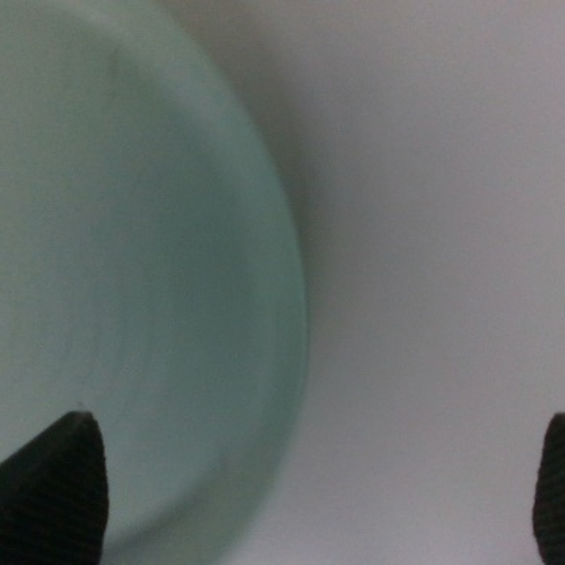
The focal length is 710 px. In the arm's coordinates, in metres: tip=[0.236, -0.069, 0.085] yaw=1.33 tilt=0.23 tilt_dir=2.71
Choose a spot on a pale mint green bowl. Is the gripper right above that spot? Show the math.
Pale mint green bowl: at (16, 269)
Where the gripper would land: (292, 375)
Gap right in the picture ~ -0.074 m
Gap up in the picture ~ 0.028 m
Picture right, in the arm's axes = (cos(yaw), sin(yaw)) = (cos(1.33), sin(1.33)) = (0.238, 0.971)
Picture up, in the arm's axes = (-sin(yaw), cos(yaw)) = (-0.971, 0.238)
Move = gap right * picture right + gap up * picture up = -0.074 * (0.238, 0.971) + 0.028 * (-0.971, 0.238) = (-0.045, -0.065) m
Goal = tip + move = (0.236, -0.069) + (-0.045, -0.065) = (0.191, -0.134) m
Length of the move = sqrt((-0.045)**2 + (-0.065)**2) = 0.079 m
Lined up (within 0.02 m)? 0.079 >= 0.02, so no
